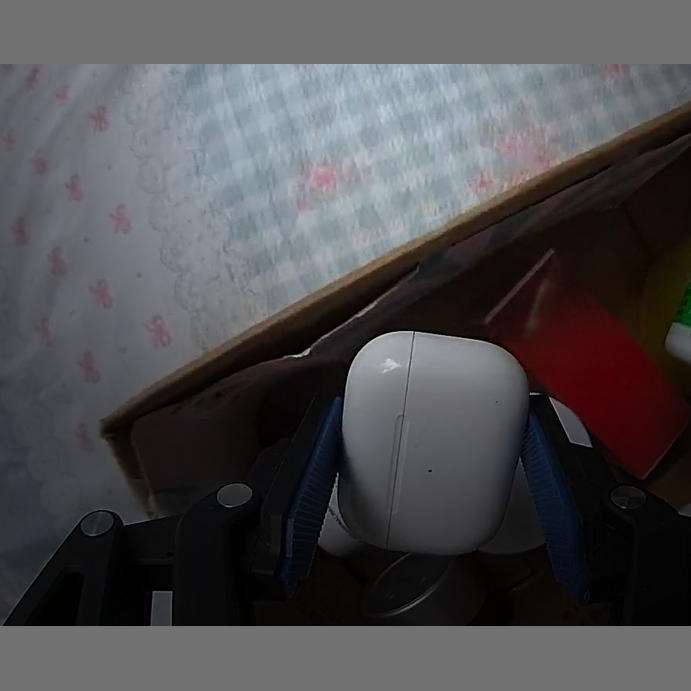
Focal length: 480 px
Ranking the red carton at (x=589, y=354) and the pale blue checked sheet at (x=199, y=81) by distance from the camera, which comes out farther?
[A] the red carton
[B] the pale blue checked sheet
[B] the pale blue checked sheet
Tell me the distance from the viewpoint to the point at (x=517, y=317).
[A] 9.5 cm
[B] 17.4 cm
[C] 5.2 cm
[B] 17.4 cm
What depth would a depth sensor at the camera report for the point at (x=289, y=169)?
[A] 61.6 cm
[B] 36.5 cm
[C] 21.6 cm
[C] 21.6 cm
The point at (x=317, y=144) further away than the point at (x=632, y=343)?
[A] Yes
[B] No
[A] Yes
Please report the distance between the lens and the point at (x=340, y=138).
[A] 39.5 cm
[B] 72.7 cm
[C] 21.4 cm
[C] 21.4 cm
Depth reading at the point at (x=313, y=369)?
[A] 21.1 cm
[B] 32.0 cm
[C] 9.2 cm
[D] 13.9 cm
[A] 21.1 cm
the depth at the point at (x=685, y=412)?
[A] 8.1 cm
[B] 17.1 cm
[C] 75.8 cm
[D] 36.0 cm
[B] 17.1 cm
